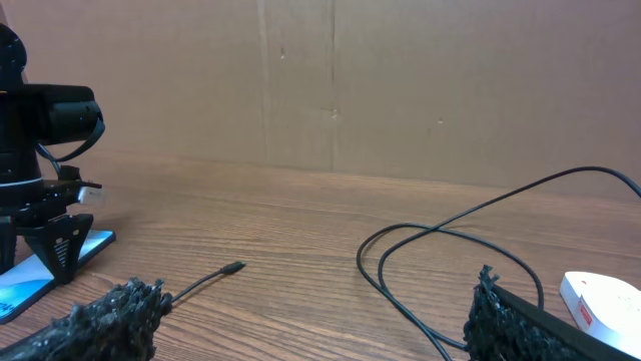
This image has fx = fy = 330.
- point (90, 301) camera distance: 353 millimeters.
- point (502, 229) ↔ point (90, 301) distance: 526 millimeters.
- viewer distance to point (501, 265): 389 millimeters.
- farther one between point (244, 41) and point (444, 17): Point (244, 41).
- depth of point (182, 161): 739 millimeters.
- Distance (point (501, 265), point (444, 17)): 382 millimeters.
- distance camera to point (303, 208): 532 millimeters.
- point (502, 229) z distance from camera: 460 millimeters.
